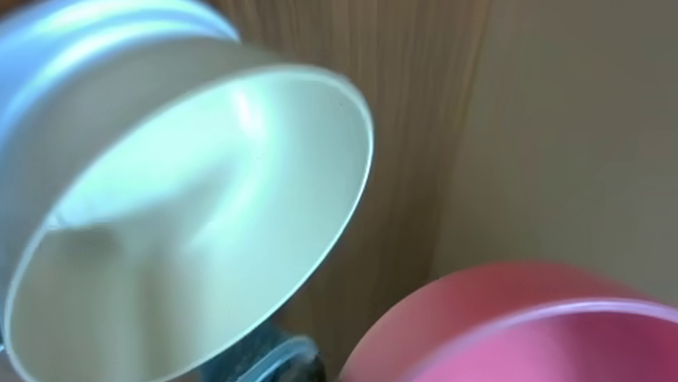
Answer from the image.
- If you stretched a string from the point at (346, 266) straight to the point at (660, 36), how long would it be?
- About 38.7 cm apart.
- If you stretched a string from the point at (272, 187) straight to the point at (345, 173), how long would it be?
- About 4.5 cm apart.
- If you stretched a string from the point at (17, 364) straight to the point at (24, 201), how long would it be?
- About 5.6 cm apart.
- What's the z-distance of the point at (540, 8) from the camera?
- The camera is 41.8 cm from the point at (540, 8).
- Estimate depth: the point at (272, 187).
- Maybe 27.7 cm.
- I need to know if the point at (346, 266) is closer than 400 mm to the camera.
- no
